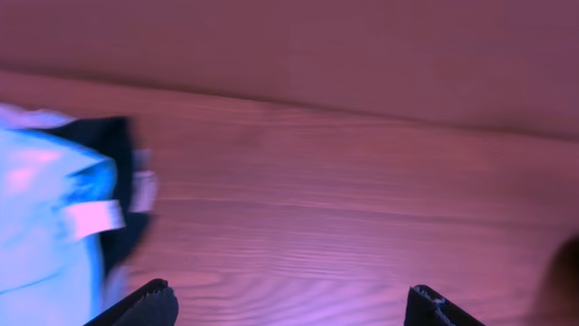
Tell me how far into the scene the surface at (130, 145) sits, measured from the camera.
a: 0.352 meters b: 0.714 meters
a
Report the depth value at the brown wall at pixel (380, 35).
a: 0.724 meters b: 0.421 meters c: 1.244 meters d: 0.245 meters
b
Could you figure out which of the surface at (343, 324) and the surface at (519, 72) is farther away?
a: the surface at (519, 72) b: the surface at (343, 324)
a
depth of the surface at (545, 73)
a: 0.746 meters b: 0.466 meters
b
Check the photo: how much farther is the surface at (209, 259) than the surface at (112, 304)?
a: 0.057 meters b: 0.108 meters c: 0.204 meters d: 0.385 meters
a
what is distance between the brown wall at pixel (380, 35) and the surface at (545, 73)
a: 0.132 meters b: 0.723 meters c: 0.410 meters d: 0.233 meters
d
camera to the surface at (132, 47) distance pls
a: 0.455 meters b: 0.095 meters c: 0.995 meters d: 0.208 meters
a
